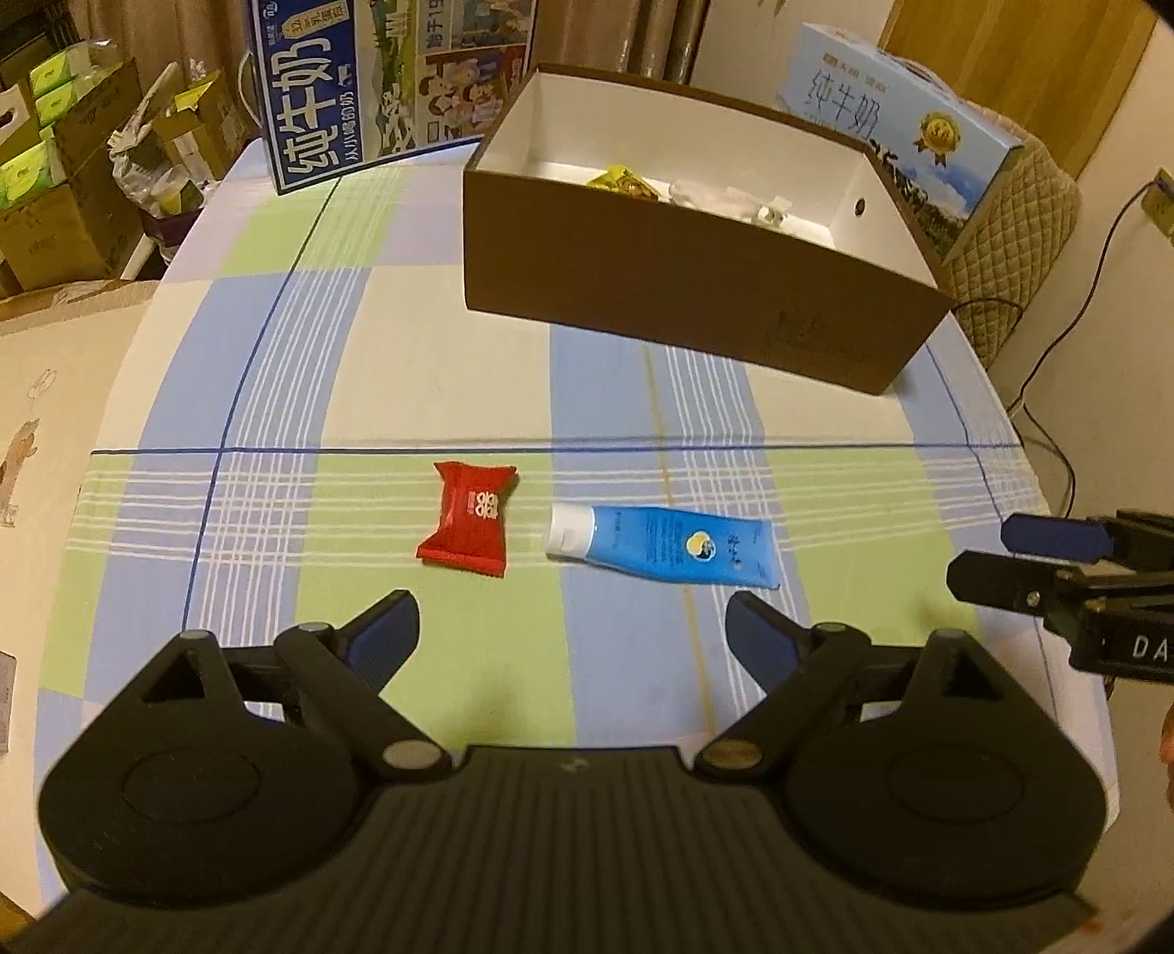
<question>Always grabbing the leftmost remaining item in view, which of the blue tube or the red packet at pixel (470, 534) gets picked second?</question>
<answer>The blue tube</answer>
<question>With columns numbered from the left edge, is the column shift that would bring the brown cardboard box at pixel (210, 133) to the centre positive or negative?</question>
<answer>Positive</answer>
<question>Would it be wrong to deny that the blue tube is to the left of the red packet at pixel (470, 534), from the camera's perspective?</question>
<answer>No</answer>
